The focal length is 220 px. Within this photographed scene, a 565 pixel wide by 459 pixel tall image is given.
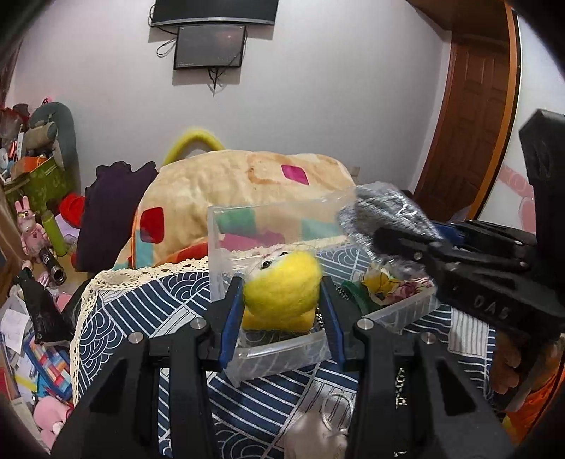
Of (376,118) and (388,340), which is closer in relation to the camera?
(388,340)

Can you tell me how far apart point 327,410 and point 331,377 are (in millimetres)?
31

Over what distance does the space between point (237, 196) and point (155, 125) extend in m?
1.014

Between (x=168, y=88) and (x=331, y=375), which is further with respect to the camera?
(x=168, y=88)

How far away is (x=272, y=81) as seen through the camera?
1.132 meters

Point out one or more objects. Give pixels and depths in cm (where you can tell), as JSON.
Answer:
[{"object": "clear plastic box", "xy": [247, 219]}, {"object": "round yellow felt toy", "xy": [281, 290], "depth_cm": 10.1}]

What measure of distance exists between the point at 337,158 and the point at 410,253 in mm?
1664

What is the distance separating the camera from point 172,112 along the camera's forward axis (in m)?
1.058

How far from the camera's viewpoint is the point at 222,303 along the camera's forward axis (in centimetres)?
9.0

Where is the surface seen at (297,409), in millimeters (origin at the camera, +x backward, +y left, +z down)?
(-128, -12, 143)

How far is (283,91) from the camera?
1194 mm

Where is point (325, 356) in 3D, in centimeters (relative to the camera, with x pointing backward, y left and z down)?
(-15.3, -3.5, 10.4)

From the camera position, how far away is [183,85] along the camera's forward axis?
97.7 centimetres

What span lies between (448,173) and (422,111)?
2.115ft

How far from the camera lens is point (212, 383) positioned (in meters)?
0.140

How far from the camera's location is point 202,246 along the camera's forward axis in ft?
1.500

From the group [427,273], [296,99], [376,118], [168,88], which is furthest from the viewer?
[376,118]

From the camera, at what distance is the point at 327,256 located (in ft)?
0.905
